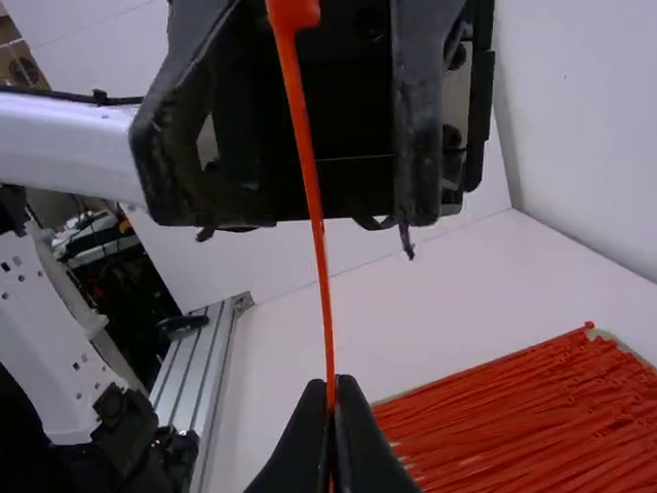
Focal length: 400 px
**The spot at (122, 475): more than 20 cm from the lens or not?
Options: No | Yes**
Yes

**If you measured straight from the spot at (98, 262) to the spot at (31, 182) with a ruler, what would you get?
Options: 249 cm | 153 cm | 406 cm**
153 cm

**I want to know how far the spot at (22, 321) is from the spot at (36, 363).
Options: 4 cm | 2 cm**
4 cm

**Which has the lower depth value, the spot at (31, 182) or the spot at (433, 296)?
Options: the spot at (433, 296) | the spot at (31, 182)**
the spot at (31, 182)

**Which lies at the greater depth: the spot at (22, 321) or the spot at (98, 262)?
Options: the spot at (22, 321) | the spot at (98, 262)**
the spot at (98, 262)

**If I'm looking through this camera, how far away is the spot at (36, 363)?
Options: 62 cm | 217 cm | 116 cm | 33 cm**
33 cm

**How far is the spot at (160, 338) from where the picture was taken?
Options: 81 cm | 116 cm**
81 cm

